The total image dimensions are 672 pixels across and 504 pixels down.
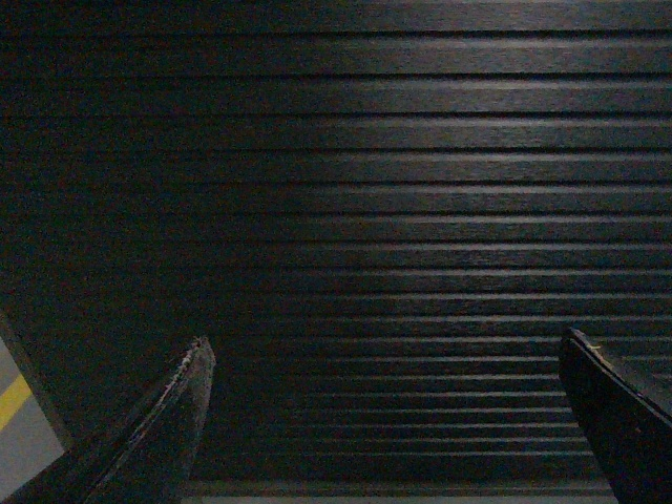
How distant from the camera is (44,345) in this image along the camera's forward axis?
36.4 cm

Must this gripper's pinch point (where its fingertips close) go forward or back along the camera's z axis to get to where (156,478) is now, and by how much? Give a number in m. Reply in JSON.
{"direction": "back", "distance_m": 0.024}

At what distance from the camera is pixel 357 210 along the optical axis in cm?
30.3

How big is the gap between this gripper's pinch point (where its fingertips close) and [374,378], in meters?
0.301

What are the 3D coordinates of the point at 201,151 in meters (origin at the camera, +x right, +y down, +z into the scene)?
(-0.098, -0.073, 0.284)

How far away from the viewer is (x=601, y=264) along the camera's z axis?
325mm

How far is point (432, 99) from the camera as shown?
0.267m

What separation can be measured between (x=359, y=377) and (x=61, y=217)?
272mm

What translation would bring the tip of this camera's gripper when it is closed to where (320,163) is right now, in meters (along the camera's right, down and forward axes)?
(-0.026, -0.088, 0.186)

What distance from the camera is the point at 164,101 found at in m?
0.269

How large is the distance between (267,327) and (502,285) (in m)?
0.194

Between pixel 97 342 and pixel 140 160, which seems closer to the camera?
pixel 140 160

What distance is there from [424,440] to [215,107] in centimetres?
36.2

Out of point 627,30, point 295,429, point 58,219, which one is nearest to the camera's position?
point 627,30

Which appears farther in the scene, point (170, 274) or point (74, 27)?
point (170, 274)

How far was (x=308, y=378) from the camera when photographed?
0.387 m

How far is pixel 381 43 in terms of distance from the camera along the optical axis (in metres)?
0.250

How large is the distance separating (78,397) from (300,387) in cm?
20.7

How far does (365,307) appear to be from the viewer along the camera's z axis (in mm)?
347

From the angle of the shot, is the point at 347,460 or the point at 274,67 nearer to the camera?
the point at 274,67

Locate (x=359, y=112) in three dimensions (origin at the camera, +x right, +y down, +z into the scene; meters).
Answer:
(0.009, -0.094, 0.271)

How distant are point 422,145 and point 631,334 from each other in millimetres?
243

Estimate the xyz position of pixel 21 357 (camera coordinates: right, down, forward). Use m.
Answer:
(-0.287, 0.087, 0.371)

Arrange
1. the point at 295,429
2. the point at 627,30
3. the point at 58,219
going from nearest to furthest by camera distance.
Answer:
the point at 627,30
the point at 58,219
the point at 295,429

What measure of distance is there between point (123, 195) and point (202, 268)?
0.075m

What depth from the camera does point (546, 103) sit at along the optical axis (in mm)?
266

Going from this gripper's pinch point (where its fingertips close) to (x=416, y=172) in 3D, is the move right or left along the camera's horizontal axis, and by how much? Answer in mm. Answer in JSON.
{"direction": "right", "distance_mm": 39}
